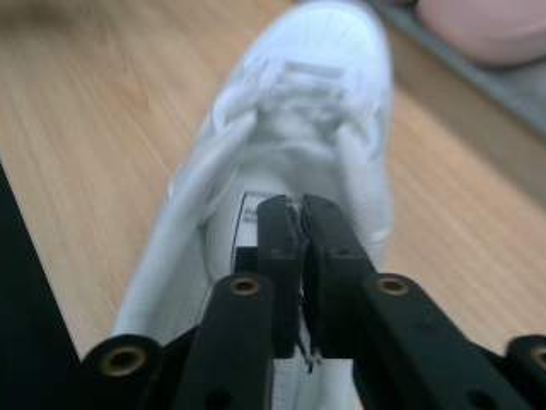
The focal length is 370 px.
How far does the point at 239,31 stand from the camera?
11.58 inches

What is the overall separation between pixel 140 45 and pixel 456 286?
0.907ft

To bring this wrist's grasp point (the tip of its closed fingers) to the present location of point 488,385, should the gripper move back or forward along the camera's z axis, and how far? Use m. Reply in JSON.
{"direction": "back", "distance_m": 0.065}

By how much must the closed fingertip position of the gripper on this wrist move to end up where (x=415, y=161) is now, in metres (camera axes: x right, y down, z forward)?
(0.084, -0.034, 0.124)

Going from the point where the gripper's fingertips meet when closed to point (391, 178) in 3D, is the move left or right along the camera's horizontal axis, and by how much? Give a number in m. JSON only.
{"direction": "right", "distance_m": 0.067}

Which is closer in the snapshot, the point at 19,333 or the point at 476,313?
the point at 476,313

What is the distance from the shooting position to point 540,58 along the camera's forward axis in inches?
10.90

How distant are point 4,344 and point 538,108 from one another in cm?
38.7

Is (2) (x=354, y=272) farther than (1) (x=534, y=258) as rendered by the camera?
No

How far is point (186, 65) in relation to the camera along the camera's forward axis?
27.6 cm

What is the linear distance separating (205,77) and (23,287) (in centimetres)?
19.6

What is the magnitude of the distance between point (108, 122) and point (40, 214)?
0.075 m

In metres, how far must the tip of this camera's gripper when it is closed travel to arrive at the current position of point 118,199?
0.148

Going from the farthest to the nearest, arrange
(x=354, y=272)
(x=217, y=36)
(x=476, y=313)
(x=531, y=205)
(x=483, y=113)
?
(x=217, y=36) → (x=483, y=113) → (x=531, y=205) → (x=476, y=313) → (x=354, y=272)

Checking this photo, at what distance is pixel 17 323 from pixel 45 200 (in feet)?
0.291

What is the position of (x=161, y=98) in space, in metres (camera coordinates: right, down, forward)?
(-0.079, -0.075, 0.260)

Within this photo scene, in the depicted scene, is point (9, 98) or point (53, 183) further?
point (9, 98)

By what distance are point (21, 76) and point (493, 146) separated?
337 millimetres

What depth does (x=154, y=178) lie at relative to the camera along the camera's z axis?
0.229 m

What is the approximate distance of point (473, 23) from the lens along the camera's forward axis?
253 millimetres

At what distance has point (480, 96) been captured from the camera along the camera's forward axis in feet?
0.861

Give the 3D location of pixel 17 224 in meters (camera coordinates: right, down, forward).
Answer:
(-0.194, 0.015, 0.276)

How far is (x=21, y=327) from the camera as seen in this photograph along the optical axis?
0.238m

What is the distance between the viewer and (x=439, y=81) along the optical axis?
26.9 cm

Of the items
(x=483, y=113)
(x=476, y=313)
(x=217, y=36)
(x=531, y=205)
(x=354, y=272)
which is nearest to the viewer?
(x=354, y=272)

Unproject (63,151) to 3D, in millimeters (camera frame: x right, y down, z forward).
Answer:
(-137, -35, 238)

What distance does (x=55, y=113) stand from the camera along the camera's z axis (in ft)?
0.830
